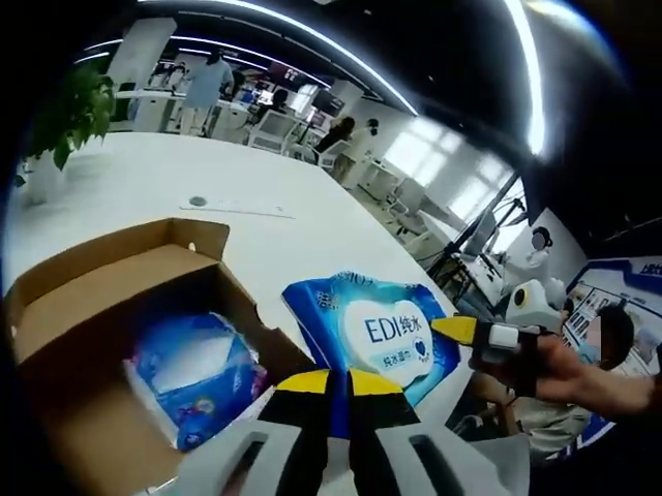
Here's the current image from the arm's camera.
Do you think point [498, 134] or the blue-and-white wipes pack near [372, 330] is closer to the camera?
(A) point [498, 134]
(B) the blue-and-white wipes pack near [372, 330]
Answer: (B) the blue-and-white wipes pack near [372, 330]
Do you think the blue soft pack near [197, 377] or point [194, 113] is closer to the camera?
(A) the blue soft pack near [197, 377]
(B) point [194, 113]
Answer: (A) the blue soft pack near [197, 377]
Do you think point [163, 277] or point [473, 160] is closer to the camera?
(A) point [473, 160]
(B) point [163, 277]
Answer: (B) point [163, 277]
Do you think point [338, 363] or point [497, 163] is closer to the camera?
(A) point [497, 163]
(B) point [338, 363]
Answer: (B) point [338, 363]
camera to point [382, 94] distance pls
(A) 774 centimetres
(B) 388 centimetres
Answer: (B) 388 centimetres
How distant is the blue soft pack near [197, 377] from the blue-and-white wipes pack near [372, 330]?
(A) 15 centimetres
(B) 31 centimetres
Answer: (A) 15 centimetres
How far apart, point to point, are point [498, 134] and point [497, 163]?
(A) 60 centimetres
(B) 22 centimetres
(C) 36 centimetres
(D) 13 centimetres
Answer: (A) 60 centimetres
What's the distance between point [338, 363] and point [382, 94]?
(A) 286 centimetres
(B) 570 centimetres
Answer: (B) 570 centimetres
